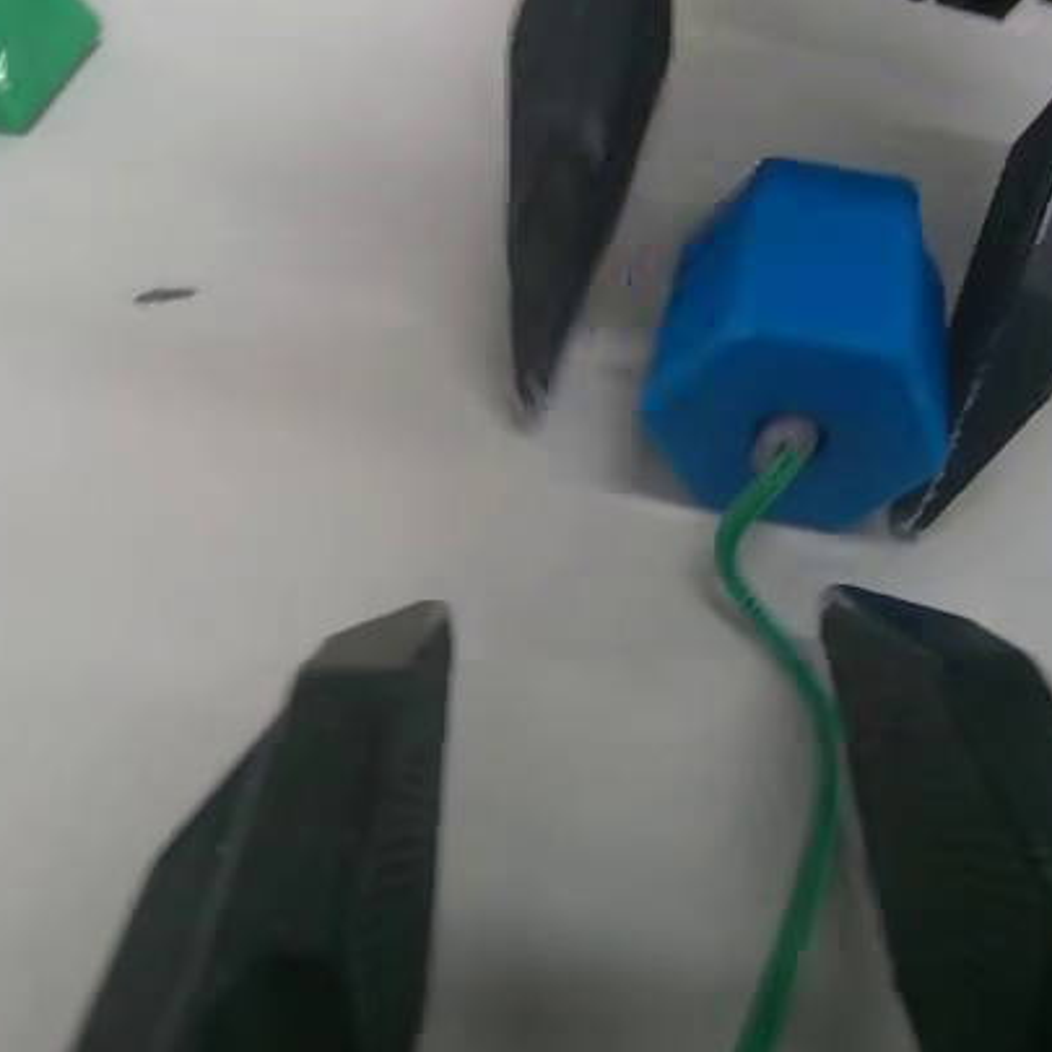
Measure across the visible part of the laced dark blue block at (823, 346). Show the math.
Actual span ≈ 3.0 cm
Opposite edges: (664, 322), (946, 366)
Apparent span = sqrt((946 - 664)^2 + (366 - 322)^2) = 285 px
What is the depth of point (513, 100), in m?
0.112
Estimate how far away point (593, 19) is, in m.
0.112
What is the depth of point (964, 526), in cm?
11.6
